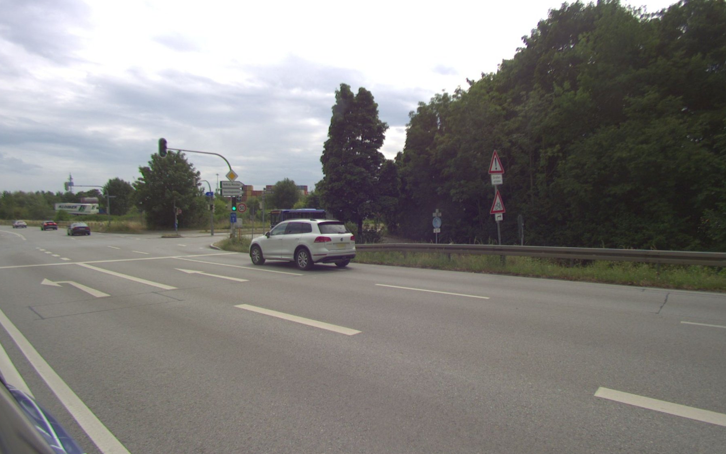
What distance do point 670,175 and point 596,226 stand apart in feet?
12.3

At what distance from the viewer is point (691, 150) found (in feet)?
54.5

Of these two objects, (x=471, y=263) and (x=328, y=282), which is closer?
(x=328, y=282)

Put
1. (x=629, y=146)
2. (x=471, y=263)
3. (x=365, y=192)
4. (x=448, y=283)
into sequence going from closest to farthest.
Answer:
(x=448, y=283), (x=471, y=263), (x=629, y=146), (x=365, y=192)

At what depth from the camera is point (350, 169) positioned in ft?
88.7

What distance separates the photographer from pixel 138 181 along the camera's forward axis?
52.5 meters

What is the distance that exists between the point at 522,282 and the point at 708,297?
12.2 ft

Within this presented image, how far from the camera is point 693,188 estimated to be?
20.7m

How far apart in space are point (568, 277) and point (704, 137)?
15.8m

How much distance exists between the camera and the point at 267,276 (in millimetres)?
12139

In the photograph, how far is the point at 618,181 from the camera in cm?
1933

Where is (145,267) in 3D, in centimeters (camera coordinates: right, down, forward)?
(-834, 149, 1561)

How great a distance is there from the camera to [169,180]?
53004 mm

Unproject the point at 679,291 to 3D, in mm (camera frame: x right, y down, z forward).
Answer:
(6703, 1335, 8534)

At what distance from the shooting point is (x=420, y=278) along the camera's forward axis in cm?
1127

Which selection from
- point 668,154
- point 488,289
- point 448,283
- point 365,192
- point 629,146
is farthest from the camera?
point 365,192

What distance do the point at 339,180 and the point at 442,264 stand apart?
1524 cm

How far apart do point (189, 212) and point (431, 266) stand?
5009 cm

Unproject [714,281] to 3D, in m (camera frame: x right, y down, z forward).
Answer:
(7.91, 1.18, 9.06)

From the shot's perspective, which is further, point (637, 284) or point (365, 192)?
point (365, 192)

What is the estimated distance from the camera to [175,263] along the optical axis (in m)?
16.8

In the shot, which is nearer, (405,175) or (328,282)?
(328,282)

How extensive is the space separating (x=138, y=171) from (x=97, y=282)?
49.9m
